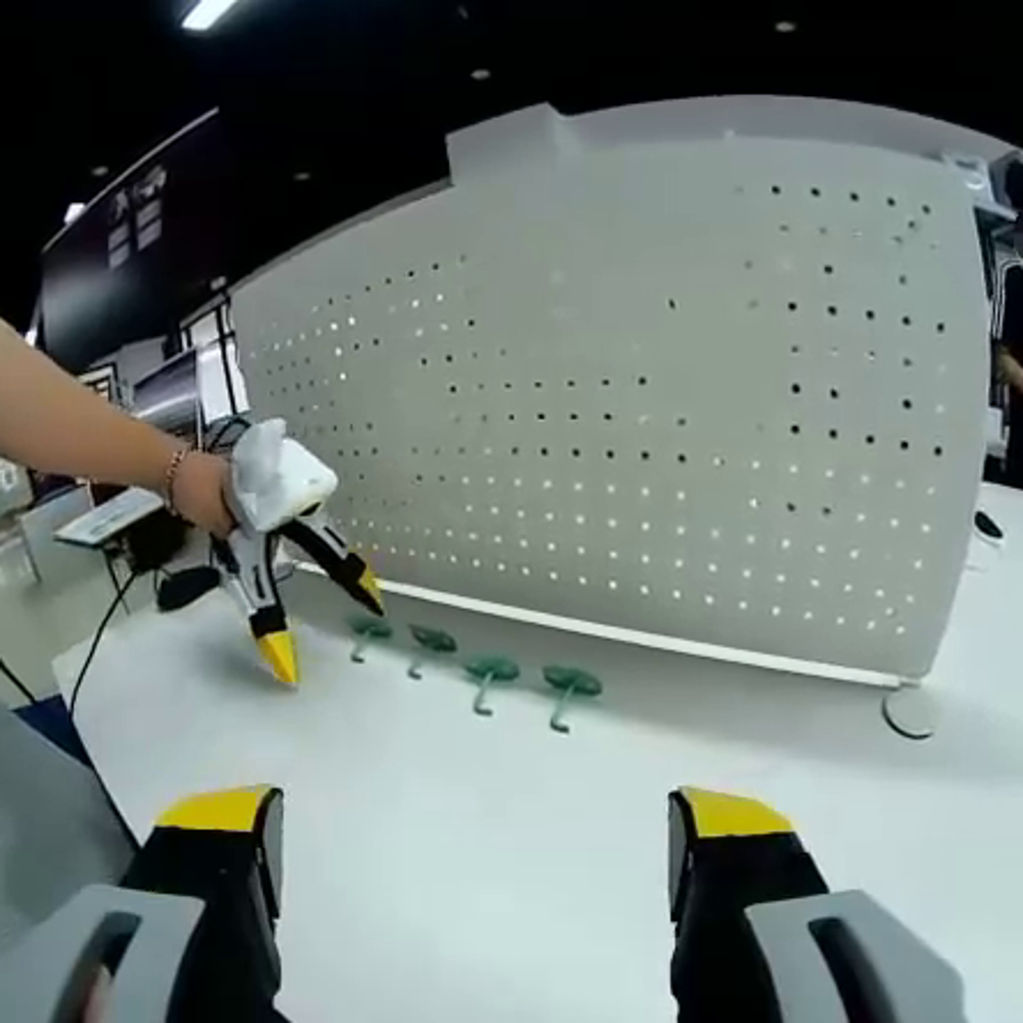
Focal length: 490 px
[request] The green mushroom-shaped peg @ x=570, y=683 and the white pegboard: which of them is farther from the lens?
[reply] The green mushroom-shaped peg
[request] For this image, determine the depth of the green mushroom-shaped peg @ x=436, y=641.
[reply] 40.8 centimeters
